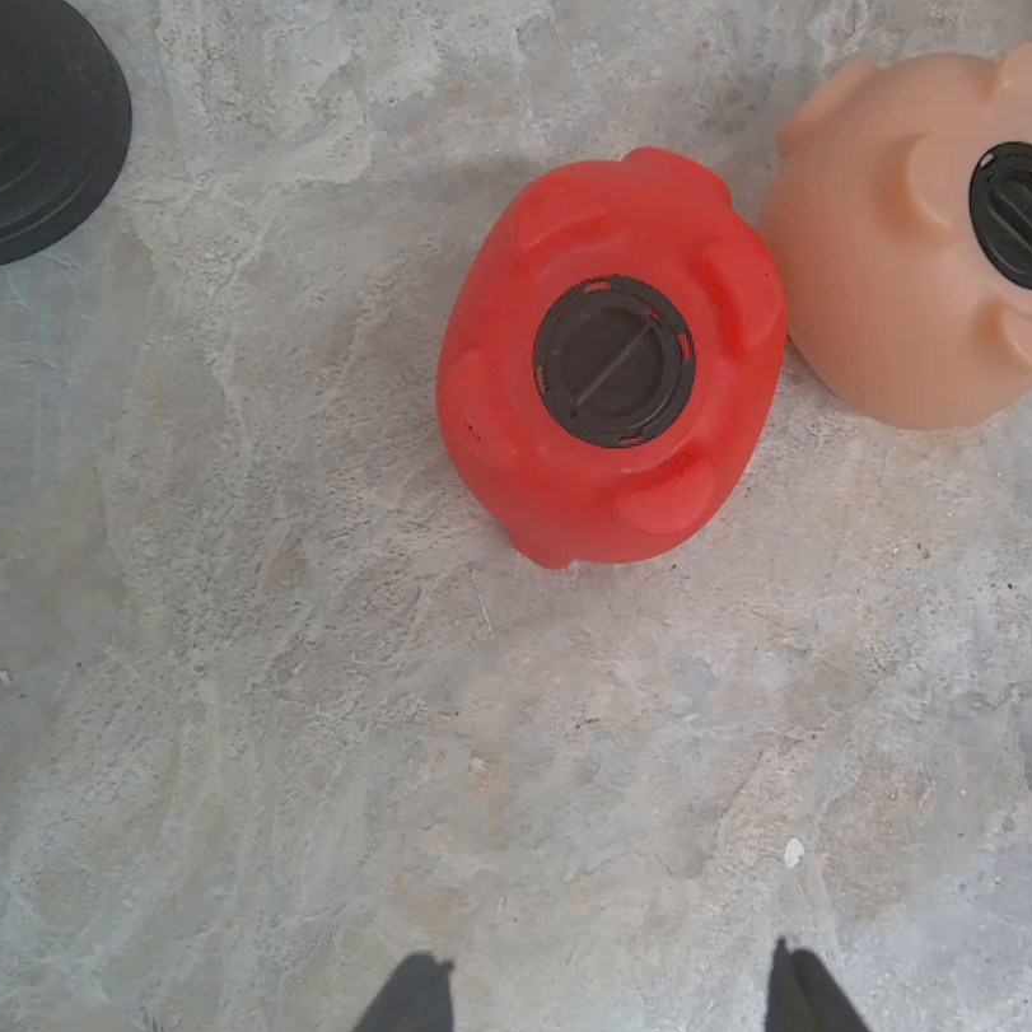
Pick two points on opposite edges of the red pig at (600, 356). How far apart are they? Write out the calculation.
Actual size ≈ 9.4 cm
Edges: (458, 299), (765, 422)
Size in the image = √((765 - 458)² + (422 - 299)²) = 331 px
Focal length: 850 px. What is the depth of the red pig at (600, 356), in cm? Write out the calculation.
Depth = focal length × actual size / size in the image = 850 × 9.4 / 331 = 24.1 cm
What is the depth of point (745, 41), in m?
0.370
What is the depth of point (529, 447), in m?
0.230
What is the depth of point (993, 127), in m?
0.259
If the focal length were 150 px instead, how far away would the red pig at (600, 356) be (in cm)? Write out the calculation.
Depth = focal length × actual size / size in the image = 150 × 9.4 / 331 = 4.3 cm
